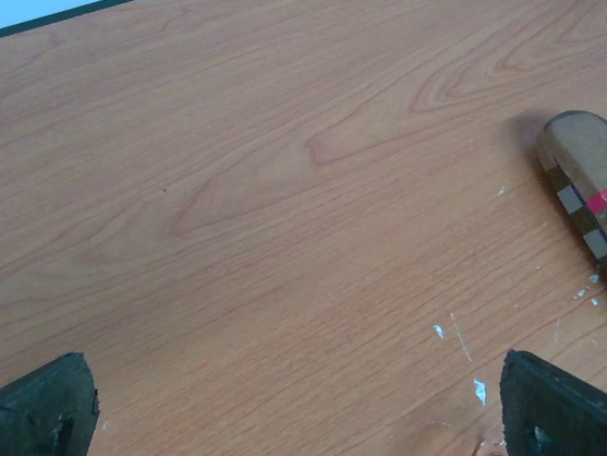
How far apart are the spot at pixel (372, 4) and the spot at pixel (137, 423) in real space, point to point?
Around 0.364 meters
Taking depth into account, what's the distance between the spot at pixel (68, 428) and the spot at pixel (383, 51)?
Around 0.340 meters
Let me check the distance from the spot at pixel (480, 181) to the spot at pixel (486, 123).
Around 0.055 meters
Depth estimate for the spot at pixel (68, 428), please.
Around 0.086 meters
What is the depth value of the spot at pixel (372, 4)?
Around 0.371 meters
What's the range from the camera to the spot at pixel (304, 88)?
Around 0.322 meters
